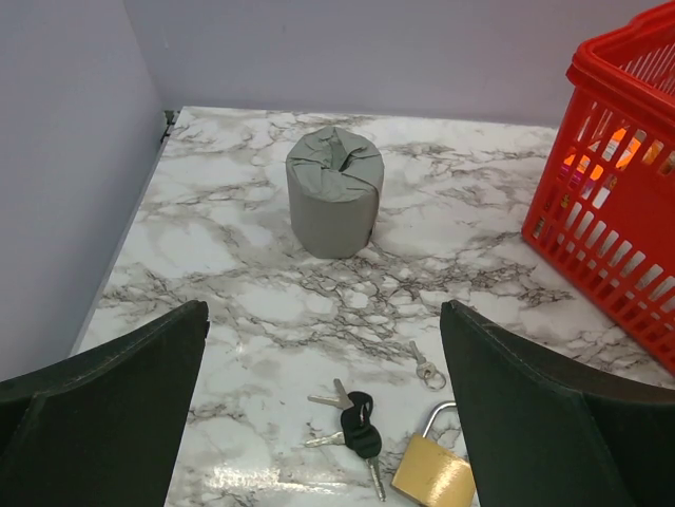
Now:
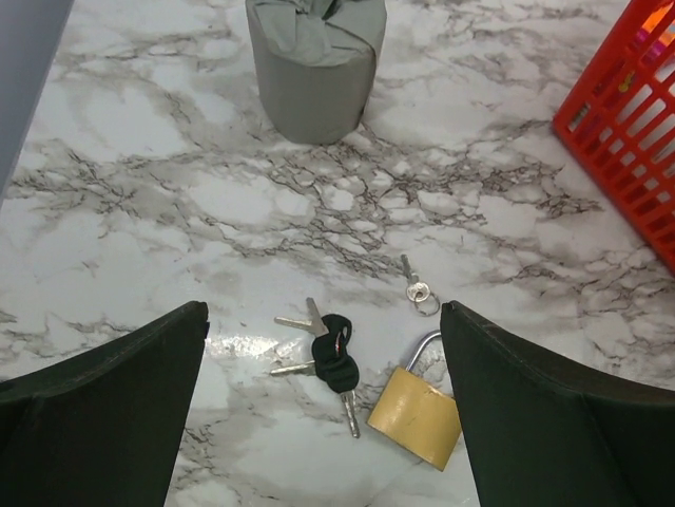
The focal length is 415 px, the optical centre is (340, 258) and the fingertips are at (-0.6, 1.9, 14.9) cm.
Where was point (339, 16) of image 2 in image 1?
[350, 168]
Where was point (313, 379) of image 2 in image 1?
[343, 448]
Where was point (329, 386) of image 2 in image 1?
[357, 453]
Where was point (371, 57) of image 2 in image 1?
[375, 194]
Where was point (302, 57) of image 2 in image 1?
[326, 196]
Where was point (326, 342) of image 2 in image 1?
[352, 413]
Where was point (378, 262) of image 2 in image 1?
[391, 348]
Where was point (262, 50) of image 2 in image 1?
[297, 193]
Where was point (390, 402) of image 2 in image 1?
[410, 466]
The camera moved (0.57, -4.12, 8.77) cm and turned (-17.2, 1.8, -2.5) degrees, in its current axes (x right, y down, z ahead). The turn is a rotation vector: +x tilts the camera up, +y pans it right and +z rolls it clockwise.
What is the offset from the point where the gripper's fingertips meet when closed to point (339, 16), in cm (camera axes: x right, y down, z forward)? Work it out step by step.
Match in image 1: (350, 168)
Lens distortion: small
Without the rotation = (350, 168) rotated by (17.2, -1.8, 2.5) degrees = (345, 24)
Disparity in y = 24 - 16 = 8 px, too small to triangulate
Estimated depth ≈ 29.8 cm
Right of the camera ≈ -0.1 cm
Down from the camera ≈ -17.6 cm
Offset = (right, down, depth) - fingertips = (-0.1, -17.6, 29.8) - (-0.6, 1.9, 14.9) = (0.5, -19.5, 14.9) cm
If I closed now, would that point be between the fingertips? no
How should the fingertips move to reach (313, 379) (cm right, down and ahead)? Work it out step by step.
Match in image 1: (343, 448)
Lens distortion: small
Without the rotation = (343, 448) rotated by (17.2, -1.8, 2.5) degrees = (325, 312)
Disparity in y = 312 - 379 = -67 px
Pixels from centre = 312 - 258 = 54 px
Depth = (focal length × move down - pixels from centre × move ahead) / disparity = (415 × (-4.12) - 54 × 8.77) / (-67) = (-1709.8 - 473.58) / (-67) = -2183.38 / (-67) = 32.6 cm
Right of the camera = (x - centre x) × depth / focal length = (313 - 340) × 32.6 / 415 = -2.1 cm
Down from the camera = (y - centre y) × depth / focal length = (379 - 258) × 32.6 / 415 = 9.5 cm
Offset = (right, down, depth) - fingertips = (-2.1, 9.5, 32.6) - (-0.6, 1.9, 14.9) = (-1.5, 7.6, 17.7) cm
If I closed now, would that point be between the fingertips? no
